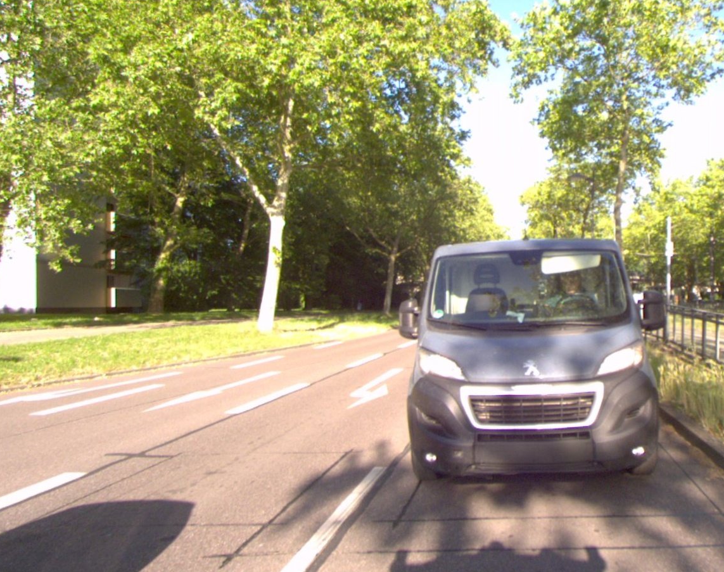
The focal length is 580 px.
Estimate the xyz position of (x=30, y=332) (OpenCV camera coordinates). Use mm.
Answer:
(-10797, 1624, 23124)

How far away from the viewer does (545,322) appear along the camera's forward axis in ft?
18.3

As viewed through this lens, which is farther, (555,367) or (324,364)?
(324,364)

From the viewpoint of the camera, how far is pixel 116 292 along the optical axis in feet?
157

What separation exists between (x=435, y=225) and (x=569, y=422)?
4155 centimetres

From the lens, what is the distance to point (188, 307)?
39.6 meters

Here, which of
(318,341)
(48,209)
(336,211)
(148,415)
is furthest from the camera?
(336,211)

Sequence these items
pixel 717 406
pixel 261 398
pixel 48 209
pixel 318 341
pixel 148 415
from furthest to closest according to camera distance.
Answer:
pixel 318 341
pixel 48 209
pixel 261 398
pixel 148 415
pixel 717 406

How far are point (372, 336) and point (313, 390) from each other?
1649 centimetres

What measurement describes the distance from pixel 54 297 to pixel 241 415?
36683mm

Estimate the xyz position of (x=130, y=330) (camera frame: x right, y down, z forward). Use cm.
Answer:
(-815, 168, 2423)

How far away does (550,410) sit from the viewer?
387cm

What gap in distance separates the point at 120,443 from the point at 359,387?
4758mm

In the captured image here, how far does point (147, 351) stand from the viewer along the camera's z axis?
18280 millimetres

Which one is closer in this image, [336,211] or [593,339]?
[593,339]

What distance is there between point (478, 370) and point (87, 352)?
592 inches

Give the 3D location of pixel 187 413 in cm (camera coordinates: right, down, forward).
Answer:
(-264, 207, 1023)

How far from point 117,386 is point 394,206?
25.2m

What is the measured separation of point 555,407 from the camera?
12.9 ft

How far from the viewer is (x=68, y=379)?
14.2 m

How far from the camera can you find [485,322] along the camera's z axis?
19.7 ft

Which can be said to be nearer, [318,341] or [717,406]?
[717,406]

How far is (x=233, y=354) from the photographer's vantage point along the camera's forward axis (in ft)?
61.9
